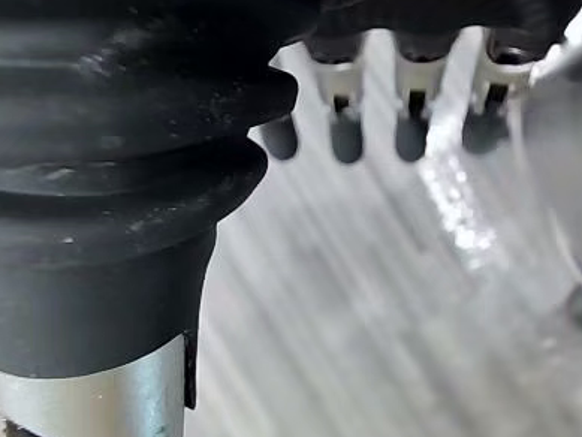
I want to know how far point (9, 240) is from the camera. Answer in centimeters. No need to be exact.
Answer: Roughly 6 centimeters from the viewpoint.
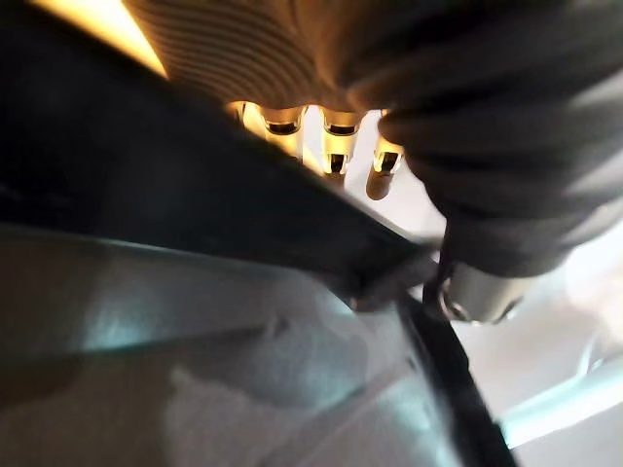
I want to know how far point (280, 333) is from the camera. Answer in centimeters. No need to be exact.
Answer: Roughly 14 centimeters from the viewpoint.
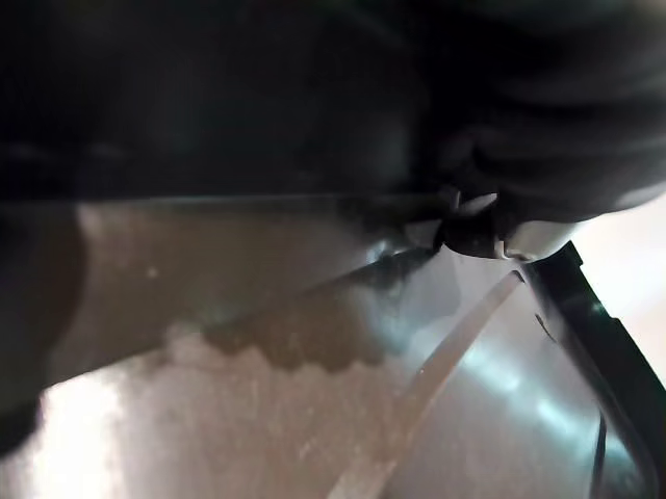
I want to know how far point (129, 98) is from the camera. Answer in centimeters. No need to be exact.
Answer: Roughly 6 centimeters from the viewpoint.
